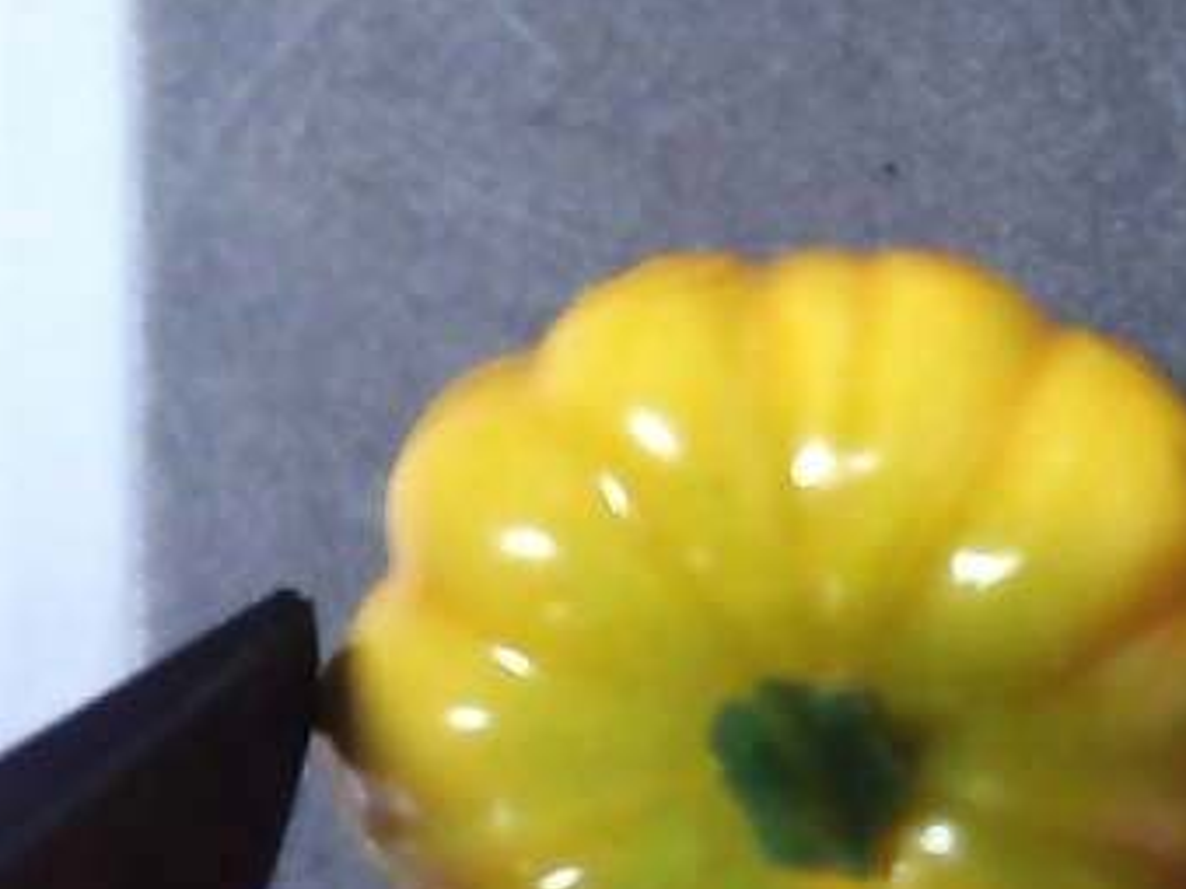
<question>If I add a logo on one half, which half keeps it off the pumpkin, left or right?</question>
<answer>left</answer>
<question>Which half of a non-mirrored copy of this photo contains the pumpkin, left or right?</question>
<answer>right</answer>
